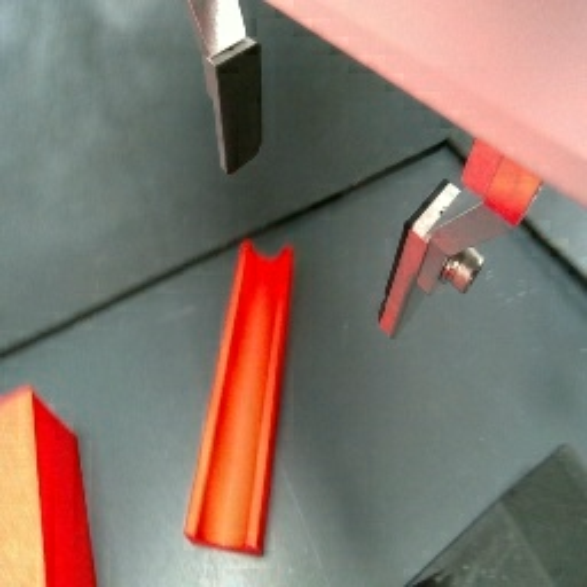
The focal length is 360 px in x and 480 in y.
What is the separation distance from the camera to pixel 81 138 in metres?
0.24

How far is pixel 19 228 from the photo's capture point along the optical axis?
0.781ft

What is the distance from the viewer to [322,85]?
0.967ft

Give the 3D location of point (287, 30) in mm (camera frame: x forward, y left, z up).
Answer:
(280, -1, 156)

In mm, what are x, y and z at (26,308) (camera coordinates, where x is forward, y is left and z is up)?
(245, 179, -6)

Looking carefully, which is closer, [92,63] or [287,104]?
[92,63]

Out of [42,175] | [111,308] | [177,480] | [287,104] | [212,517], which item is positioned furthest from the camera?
[287,104]

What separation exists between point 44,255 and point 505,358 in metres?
0.32

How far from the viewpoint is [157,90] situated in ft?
0.84

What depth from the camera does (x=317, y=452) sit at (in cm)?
21.7

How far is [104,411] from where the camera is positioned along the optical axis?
23.0 cm

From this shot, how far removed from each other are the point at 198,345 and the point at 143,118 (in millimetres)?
128

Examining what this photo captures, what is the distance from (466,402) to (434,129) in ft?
0.66

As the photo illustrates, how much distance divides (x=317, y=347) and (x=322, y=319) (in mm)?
18

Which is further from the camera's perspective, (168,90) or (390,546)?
(168,90)

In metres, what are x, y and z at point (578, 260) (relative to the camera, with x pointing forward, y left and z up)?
(0.270, -0.222, 0.020)

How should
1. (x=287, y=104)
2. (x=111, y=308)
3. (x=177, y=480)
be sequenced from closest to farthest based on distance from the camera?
(x=177, y=480) < (x=111, y=308) < (x=287, y=104)

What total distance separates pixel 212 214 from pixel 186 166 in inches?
1.27

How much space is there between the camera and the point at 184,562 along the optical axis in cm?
19.0

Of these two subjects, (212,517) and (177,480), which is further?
(177,480)

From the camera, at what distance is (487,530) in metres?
0.19

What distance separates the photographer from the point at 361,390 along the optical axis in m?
0.23

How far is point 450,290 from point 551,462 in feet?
0.37
